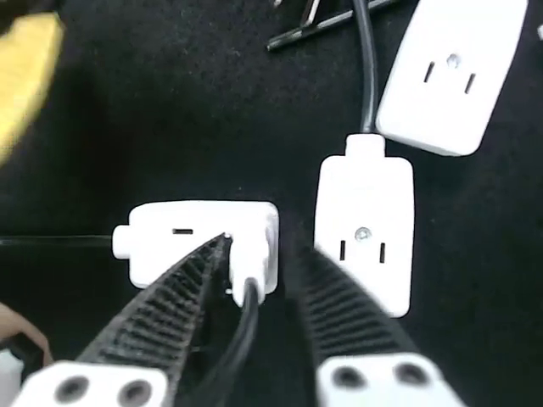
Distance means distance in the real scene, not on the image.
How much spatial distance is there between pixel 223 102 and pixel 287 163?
0.110 ft

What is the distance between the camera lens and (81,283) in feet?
0.52

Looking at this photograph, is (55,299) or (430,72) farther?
(55,299)

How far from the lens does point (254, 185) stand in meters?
0.15

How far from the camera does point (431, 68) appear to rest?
115 millimetres

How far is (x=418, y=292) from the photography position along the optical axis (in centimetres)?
13.7

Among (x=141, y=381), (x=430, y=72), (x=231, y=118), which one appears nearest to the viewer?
(x=141, y=381)

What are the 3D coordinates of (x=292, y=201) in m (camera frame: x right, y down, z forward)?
(0.005, -0.001, 0.145)

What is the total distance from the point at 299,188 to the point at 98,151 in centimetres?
8.1

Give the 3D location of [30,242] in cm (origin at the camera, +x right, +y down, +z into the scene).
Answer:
(-10.3, 1.6, 15.9)

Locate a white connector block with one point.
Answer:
(192, 242)

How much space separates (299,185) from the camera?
0.472 ft

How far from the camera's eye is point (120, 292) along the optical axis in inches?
6.12

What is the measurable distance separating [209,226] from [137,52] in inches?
2.92

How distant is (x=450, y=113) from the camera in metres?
0.12

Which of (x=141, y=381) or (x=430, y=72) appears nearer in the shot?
(x=141, y=381)

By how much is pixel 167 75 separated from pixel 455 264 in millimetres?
127

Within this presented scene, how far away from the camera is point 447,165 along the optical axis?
0.437ft
